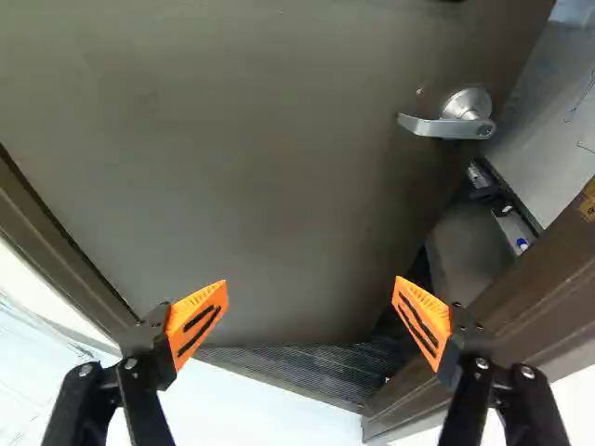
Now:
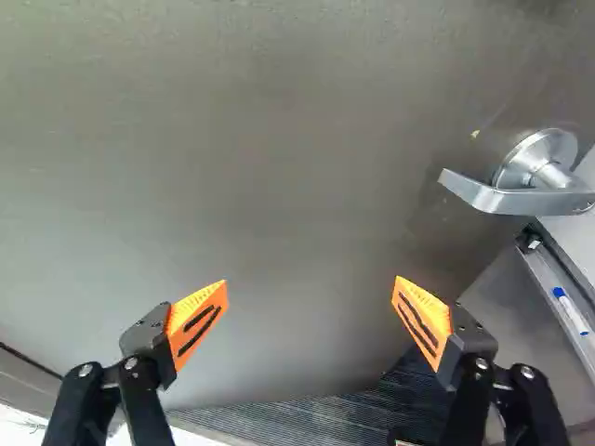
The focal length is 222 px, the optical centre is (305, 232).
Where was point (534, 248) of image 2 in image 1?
[506, 212]
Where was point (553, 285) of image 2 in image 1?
[517, 237]
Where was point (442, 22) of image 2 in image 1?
[392, 25]
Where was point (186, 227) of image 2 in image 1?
[243, 150]
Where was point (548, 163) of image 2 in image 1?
[468, 110]
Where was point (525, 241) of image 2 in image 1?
[500, 206]
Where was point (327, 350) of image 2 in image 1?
[329, 281]
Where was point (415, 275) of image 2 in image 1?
[393, 204]
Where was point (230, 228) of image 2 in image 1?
[269, 152]
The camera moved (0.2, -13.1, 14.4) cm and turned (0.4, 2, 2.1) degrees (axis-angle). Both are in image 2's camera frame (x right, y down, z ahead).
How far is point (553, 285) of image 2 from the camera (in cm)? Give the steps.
Same point in image 1: (517, 237)
Lens distortion: too large to triangulate
Depth by eye ≈ 51.5 cm
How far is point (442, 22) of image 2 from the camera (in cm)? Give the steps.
Same point in image 1: (392, 25)
Lens distortion: too large to triangulate
Depth by eye ≈ 14.3 cm
